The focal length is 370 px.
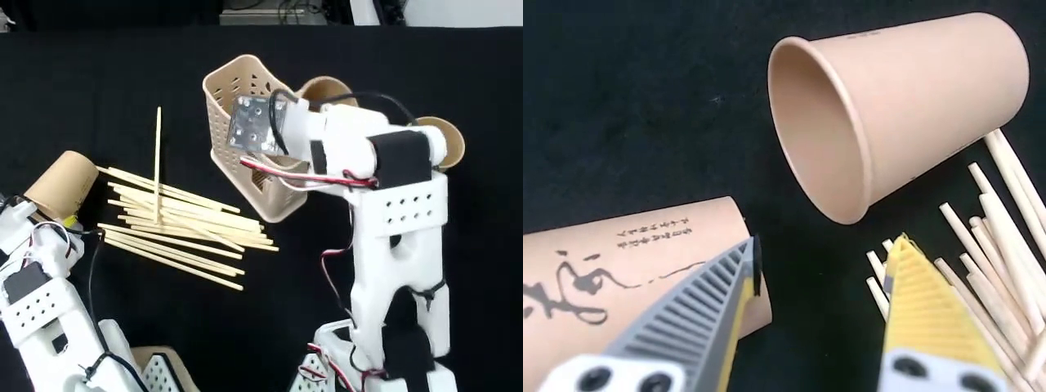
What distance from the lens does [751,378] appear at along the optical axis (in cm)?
17.0

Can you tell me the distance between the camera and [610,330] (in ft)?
0.336

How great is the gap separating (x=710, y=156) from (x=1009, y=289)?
6.26 inches

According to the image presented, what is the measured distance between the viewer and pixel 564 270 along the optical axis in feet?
0.342

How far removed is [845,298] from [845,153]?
0.070 meters

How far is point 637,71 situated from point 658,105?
20 mm

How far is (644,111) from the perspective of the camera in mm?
181

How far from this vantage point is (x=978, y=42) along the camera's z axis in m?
0.133

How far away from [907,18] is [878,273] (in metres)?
0.137

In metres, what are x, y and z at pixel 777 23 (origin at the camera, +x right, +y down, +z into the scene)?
(0.001, -0.087, 0.194)

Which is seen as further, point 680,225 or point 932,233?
point 932,233

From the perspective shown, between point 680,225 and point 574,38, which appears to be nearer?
point 680,225

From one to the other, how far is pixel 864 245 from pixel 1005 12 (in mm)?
157

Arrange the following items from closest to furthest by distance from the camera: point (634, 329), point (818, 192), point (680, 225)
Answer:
point (634, 329), point (680, 225), point (818, 192)

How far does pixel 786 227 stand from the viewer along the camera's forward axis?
18.1cm

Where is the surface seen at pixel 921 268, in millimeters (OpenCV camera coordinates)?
(46, 24, 117)

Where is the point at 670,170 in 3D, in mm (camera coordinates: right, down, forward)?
(-50, -10, 178)

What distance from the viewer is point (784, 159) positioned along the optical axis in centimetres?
18.5

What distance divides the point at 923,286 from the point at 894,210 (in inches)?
3.27

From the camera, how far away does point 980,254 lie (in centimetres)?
18.4

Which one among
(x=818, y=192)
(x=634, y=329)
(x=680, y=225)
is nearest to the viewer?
(x=634, y=329)

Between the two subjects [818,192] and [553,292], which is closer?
[553,292]

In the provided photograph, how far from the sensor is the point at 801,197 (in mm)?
183
